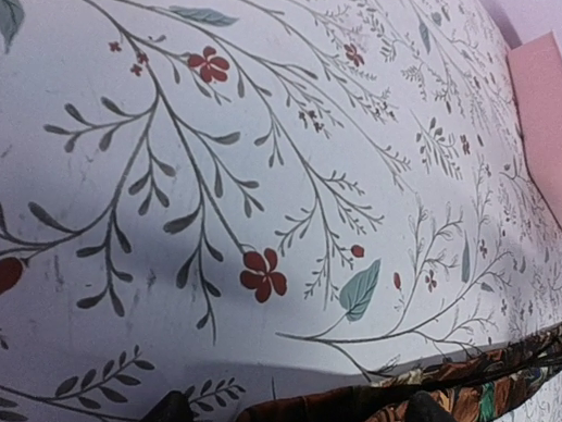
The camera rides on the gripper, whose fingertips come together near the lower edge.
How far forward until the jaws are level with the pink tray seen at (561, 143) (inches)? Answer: 11.5 in
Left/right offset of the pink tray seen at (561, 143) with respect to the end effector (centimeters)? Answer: right: 30.4 cm
